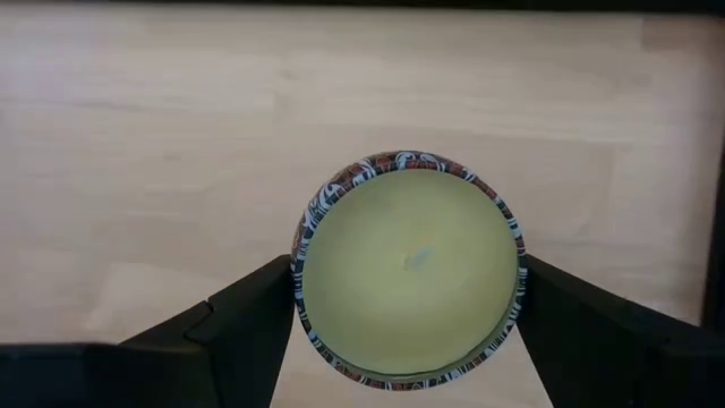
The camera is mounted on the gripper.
1. In this image, is the round candle narrower than 2 cm? Answer yes or no.
No.
